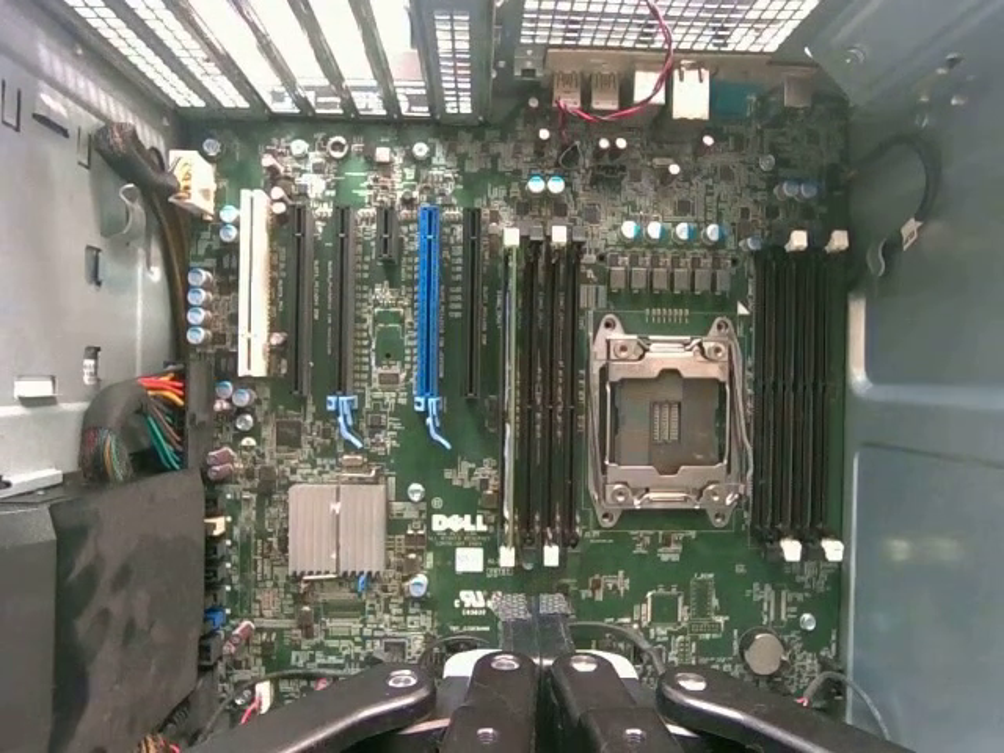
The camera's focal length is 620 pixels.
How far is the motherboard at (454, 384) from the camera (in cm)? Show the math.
Physical size ≈ 31.1 cm
Edge pixels: (216, 381), (841, 390)
Size in the image = sqrt((841 - 216)^2 + (390 - 381)^2) = 625 px
Depth = focal length * physical size / size in the image = 620 * 31.1 / 625 = 30.9 cm
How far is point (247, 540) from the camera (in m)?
0.300
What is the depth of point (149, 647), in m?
0.232
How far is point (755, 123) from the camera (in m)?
0.310
